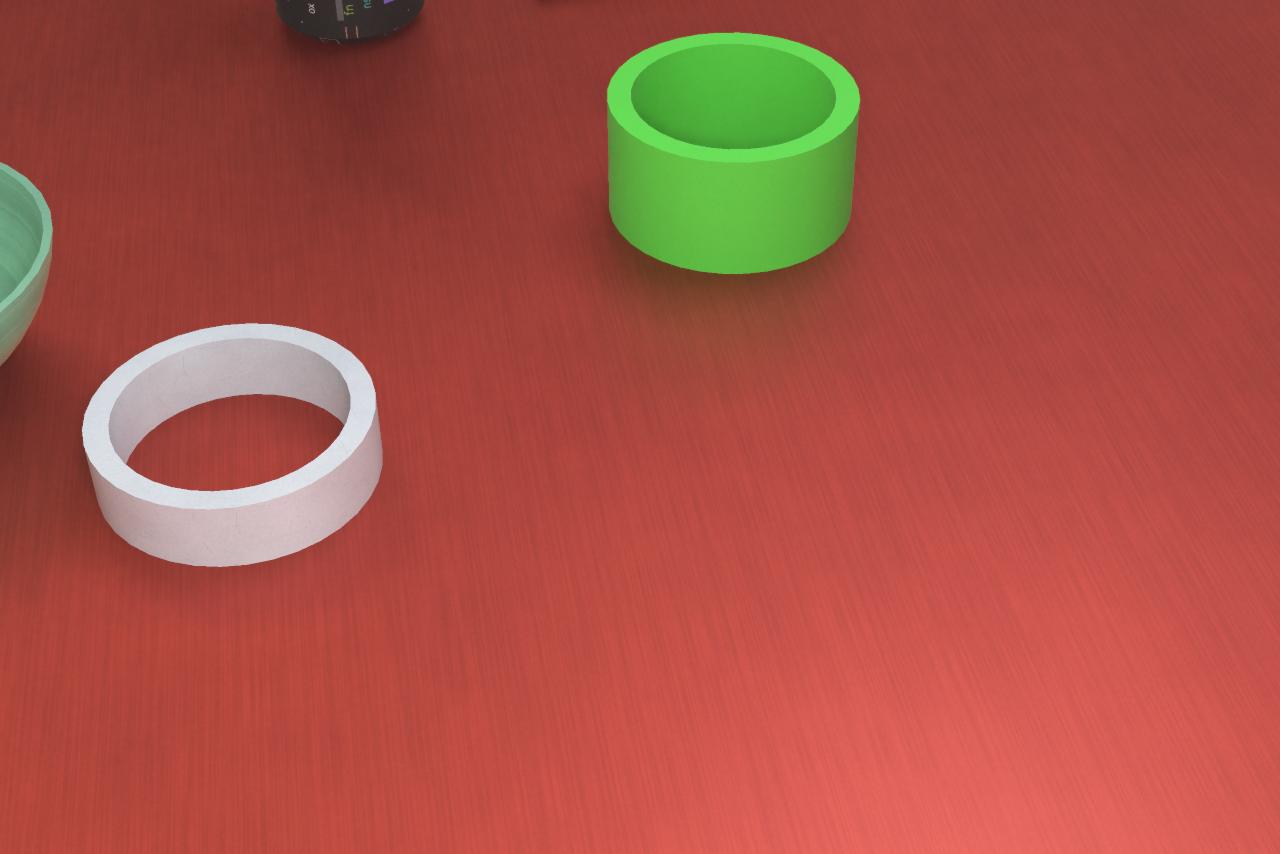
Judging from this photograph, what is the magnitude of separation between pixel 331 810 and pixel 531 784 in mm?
54

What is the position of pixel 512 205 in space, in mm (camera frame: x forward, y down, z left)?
(746, -85, 49)

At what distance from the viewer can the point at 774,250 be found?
0.706 m

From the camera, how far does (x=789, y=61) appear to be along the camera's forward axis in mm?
740

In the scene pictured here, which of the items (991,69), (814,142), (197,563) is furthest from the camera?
(991,69)

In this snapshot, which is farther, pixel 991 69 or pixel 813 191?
pixel 991 69

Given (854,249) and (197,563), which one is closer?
(197,563)

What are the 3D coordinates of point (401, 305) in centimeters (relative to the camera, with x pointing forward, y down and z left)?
(69.7, -4.4, 8.6)

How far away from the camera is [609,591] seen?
0.585 meters

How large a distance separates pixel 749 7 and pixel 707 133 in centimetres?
12.3

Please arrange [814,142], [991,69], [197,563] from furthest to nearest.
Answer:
[991,69] → [814,142] → [197,563]

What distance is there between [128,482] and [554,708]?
15.1 centimetres

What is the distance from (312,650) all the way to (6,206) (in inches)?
8.71

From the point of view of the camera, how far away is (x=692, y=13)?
0.862 m

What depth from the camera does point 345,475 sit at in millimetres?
599

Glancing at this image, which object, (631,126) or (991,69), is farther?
(991,69)

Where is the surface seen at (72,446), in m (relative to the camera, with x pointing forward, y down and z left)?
(0.638, 0.006, 0.187)

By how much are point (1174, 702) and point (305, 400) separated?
0.299 meters

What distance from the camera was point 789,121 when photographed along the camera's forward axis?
0.756m

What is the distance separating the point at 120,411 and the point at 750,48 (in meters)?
0.280

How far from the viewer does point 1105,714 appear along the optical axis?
0.547m

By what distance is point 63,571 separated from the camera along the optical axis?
59.3cm

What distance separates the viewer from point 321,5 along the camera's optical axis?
82.5 centimetres
